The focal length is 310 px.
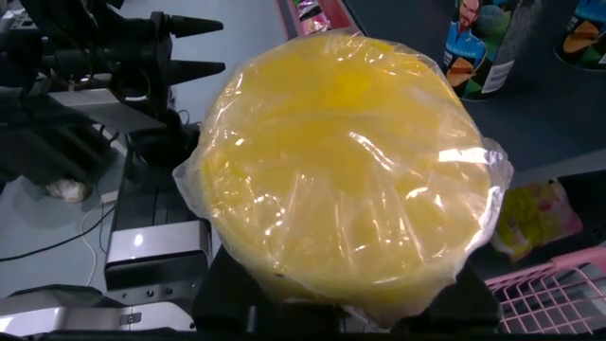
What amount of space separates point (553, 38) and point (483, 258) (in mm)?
450

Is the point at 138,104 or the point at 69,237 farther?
the point at 69,237

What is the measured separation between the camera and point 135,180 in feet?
1.67

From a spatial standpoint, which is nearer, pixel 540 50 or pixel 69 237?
pixel 540 50

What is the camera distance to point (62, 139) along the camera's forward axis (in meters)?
1.47

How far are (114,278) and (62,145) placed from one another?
1.39m

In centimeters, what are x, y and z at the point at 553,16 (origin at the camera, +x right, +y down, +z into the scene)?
(31.2, -19.2, 38.3)

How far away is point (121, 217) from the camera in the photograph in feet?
1.55

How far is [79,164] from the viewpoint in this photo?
1.55 metres

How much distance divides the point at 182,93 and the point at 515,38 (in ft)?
6.41

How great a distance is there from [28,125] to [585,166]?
0.65 meters

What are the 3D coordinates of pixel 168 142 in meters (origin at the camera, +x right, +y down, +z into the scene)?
(-0.211, -0.045, 0.489)

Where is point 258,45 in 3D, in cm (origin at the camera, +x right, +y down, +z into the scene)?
(-28.2, -80.1, 198.3)

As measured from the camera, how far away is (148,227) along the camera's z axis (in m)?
0.46

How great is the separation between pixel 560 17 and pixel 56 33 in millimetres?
592

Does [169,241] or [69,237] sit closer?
[169,241]

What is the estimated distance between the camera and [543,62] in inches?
13.37

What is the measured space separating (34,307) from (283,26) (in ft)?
6.45

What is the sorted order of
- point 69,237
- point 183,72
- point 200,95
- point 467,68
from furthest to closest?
point 200,95, point 69,237, point 183,72, point 467,68

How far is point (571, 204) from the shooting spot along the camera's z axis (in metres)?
0.48

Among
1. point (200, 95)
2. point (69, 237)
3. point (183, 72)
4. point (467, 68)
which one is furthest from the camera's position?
point (200, 95)

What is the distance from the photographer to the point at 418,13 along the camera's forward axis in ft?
1.40

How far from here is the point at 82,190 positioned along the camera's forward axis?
1.55 meters
